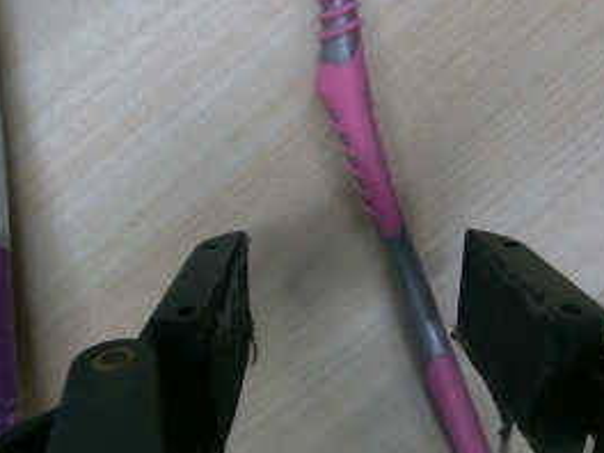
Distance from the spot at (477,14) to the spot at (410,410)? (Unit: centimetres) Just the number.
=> 9.7
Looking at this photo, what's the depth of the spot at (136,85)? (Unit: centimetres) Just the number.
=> 10.8
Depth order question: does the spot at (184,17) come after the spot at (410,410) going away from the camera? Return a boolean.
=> False
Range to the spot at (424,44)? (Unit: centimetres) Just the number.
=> 10.9
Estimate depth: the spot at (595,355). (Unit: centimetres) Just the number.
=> 6.7
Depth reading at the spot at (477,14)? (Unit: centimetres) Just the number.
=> 10.8
